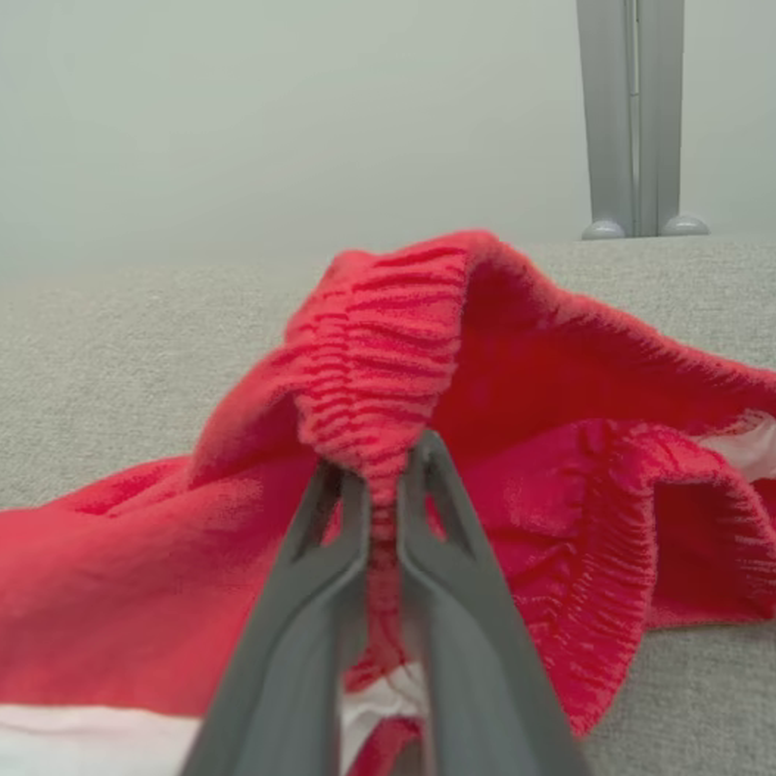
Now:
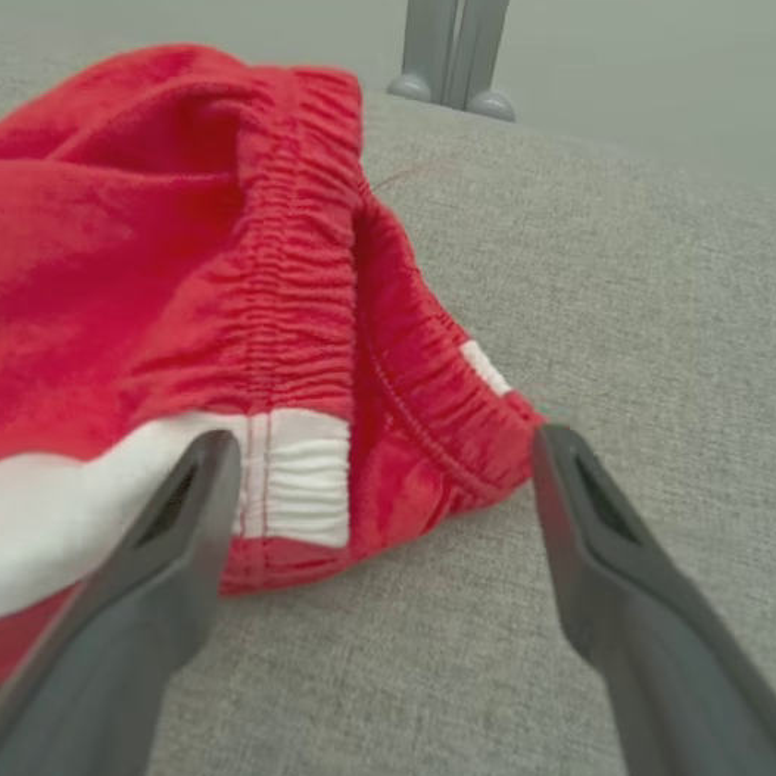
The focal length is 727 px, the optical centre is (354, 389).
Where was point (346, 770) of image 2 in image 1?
out of view
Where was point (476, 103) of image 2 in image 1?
[668, 228]
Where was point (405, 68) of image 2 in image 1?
[596, 214]
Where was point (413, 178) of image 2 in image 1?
[674, 294]
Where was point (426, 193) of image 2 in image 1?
[690, 302]
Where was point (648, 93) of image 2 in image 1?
out of view
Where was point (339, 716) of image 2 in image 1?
out of view
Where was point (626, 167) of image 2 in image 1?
out of view
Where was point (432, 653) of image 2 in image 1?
out of view
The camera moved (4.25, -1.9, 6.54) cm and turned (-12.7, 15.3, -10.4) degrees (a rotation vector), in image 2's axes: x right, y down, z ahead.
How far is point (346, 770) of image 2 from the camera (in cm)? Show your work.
Match in image 1: out of view, so can't triangulate
Depth by eye ≈ 12.5 cm
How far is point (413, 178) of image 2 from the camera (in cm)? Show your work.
Match in image 1: (674, 294)
Lens distortion: small
Corrected for the turn = (674, 294) rotated by (12.7, -15.3, 10.4) degrees = (497, 179)
Parallax in x = 497 - 413 = 84 px
Pixels from centre = 497 - 354 = 143 px
Depth = (focal length * move right - pixels from centre * move ahead) / parallax = (727 * 4.25 - 143 * 6.54) / 84 = (3089.75 - 935.22) / 84 = 2154.53 / 84 = 25.6 cm
